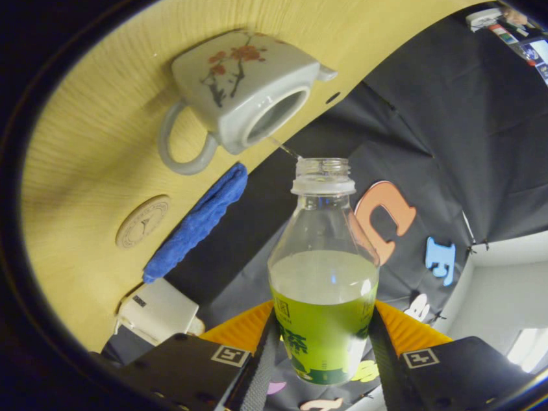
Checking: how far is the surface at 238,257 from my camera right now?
23.8 in.

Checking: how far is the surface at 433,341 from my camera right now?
2.2 in.

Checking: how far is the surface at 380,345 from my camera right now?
3.0 in.

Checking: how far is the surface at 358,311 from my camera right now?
3.4 in.

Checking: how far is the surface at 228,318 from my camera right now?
21.3 in.

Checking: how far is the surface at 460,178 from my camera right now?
28.7 in.

